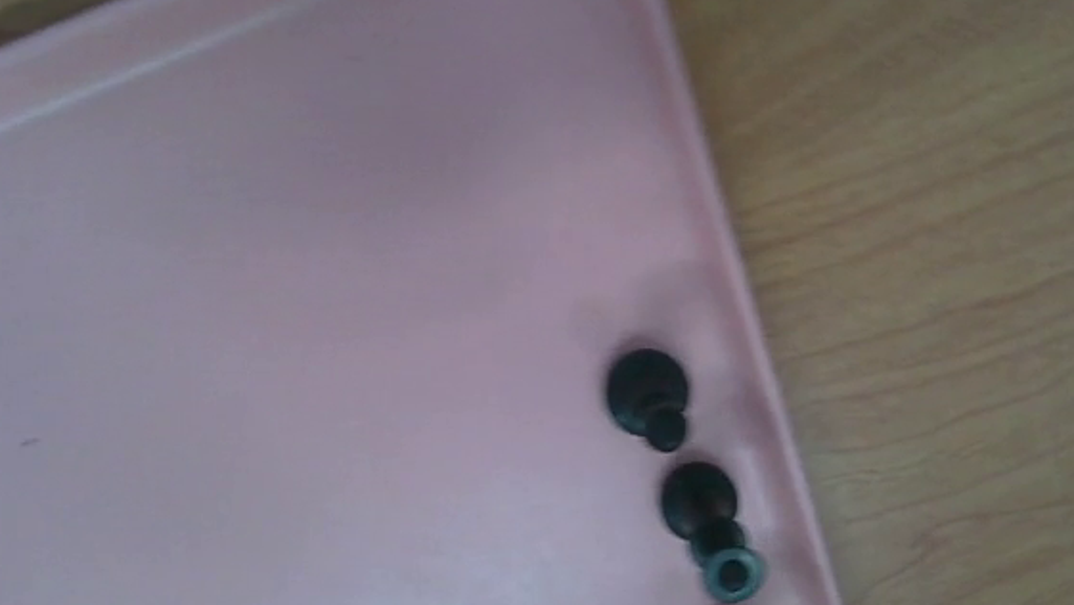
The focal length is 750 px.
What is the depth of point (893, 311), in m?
0.17
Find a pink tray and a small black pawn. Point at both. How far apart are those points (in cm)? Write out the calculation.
Pink tray: pixel (330, 221), depth ≈ 15.7 cm
Small black pawn: pixel (646, 387), depth ≈ 16.4 cm
Difference across the image ≈ 7.5 cm
Depth difference = 16.4 - 15.7 = 0.7 cm
Distance = √(difference across the image² + depth difference²) = √(7.5² + 0.7²) = 7.5 cm
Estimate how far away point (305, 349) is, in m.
0.17
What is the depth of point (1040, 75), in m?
0.16
